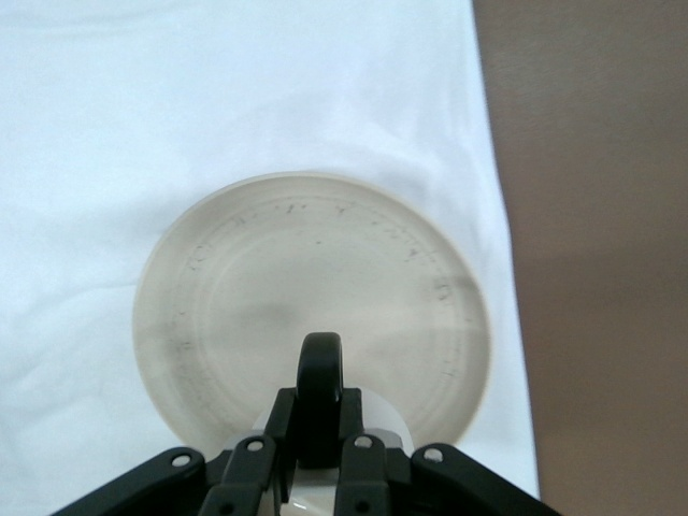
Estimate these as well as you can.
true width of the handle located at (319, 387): 16 mm.
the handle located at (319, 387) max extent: 55 mm.
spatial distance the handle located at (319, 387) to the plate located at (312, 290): 121 mm.
